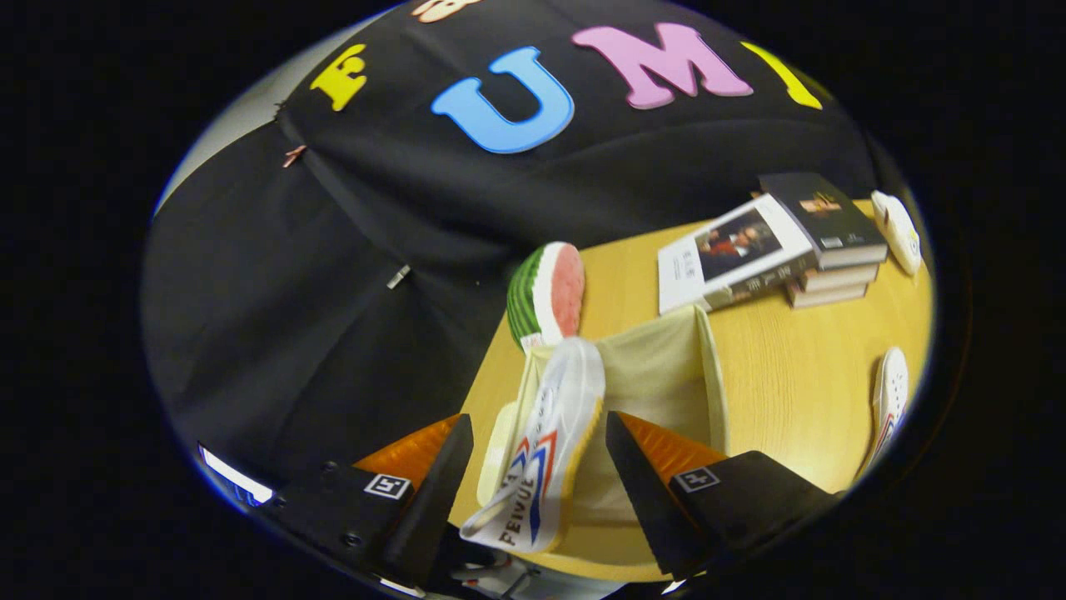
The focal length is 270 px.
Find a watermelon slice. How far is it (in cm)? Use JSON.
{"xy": [546, 294], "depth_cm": 49.8}
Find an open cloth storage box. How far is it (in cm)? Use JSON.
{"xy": [666, 376], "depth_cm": 30.6}
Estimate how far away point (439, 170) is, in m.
0.659
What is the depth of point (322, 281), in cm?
69.1
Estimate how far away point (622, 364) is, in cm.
29.1
